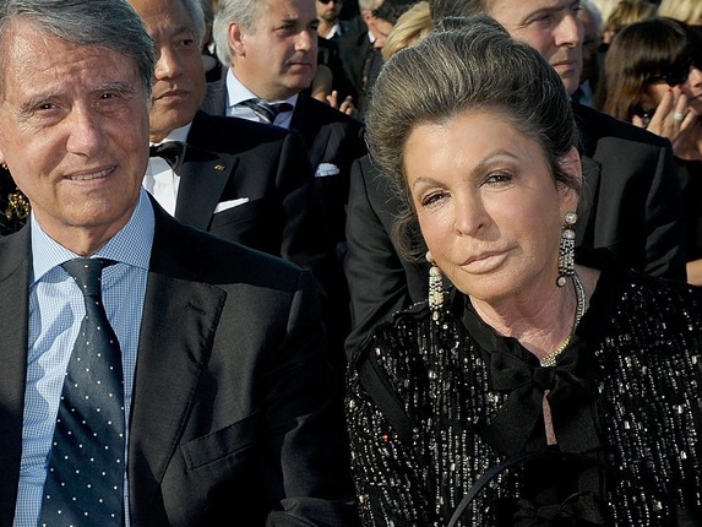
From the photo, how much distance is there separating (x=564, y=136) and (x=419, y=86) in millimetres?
312

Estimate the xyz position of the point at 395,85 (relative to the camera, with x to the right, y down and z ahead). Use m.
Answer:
(0.09, -0.36, 2.62)

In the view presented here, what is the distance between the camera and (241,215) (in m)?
3.85

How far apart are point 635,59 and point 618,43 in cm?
10

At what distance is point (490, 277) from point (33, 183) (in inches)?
37.0

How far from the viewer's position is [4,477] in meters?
2.47

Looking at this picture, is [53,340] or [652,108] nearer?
[53,340]

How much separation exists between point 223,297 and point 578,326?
0.74 meters

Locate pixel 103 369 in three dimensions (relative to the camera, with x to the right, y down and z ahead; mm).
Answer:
(-486, 208, 2503)

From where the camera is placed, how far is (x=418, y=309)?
2737 mm

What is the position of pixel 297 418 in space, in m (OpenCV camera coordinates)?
(-0.10, 0.30, 2.48)

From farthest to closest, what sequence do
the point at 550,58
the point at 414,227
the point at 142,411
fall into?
the point at 550,58 → the point at 414,227 → the point at 142,411

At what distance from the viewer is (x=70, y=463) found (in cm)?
246

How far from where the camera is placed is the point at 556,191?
8.48ft

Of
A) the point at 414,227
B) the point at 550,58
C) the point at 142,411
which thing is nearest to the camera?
the point at 142,411

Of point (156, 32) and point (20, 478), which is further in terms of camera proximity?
point (156, 32)

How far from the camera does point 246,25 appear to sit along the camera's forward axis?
18.9 feet

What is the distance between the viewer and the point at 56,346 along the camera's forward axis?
258 centimetres

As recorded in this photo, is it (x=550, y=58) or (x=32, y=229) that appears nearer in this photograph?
(x=32, y=229)

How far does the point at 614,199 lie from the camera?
3454mm

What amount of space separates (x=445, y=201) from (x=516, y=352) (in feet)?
1.15

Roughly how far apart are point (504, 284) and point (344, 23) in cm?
1052

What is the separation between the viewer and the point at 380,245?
3717mm
